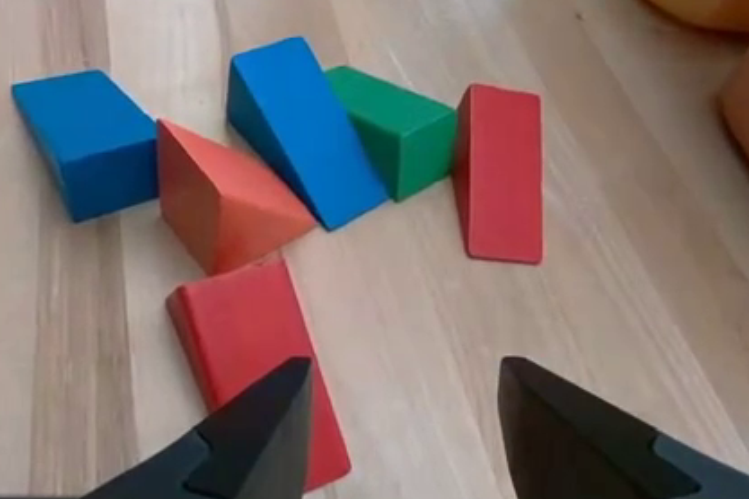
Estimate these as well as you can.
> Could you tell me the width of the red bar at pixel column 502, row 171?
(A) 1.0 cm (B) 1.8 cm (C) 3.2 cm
C
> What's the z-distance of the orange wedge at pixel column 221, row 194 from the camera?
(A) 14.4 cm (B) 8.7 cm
A
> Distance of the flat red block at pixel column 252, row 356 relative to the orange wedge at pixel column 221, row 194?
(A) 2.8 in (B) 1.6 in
B
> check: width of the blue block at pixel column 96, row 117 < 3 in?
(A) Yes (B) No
A
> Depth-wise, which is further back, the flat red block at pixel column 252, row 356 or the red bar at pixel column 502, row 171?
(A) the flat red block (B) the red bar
B
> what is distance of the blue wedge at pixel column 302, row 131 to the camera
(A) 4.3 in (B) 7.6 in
B
